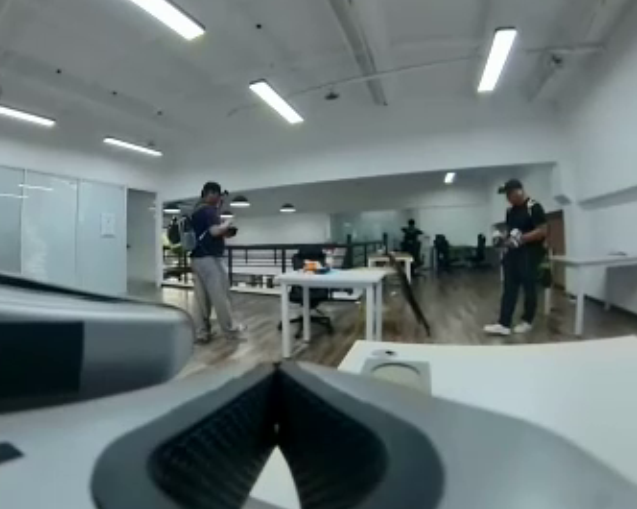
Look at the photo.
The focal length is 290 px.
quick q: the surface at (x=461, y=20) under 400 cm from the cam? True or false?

True.

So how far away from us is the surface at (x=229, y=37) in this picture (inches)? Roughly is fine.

110 in.

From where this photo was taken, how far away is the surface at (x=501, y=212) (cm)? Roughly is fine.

About 527 cm from the camera.

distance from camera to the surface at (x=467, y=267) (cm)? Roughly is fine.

Depth: 578 cm.

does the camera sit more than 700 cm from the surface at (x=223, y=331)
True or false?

False.

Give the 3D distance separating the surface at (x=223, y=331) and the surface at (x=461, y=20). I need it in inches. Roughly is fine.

It's about 170 in.

